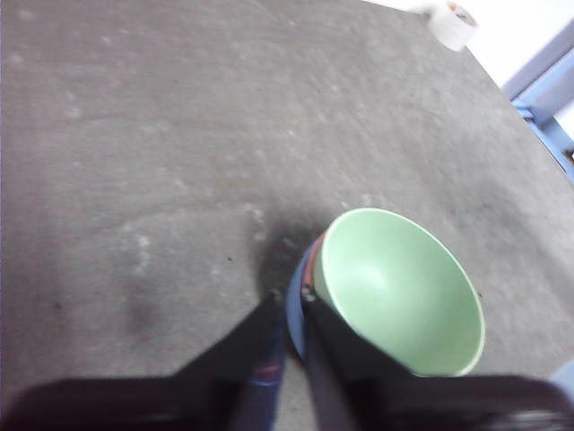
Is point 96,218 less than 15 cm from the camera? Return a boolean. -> False
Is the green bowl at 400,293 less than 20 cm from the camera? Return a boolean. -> False
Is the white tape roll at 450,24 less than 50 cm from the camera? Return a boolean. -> False
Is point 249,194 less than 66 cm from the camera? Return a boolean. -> True
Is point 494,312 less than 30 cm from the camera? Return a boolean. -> False
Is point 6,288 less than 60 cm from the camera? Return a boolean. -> True
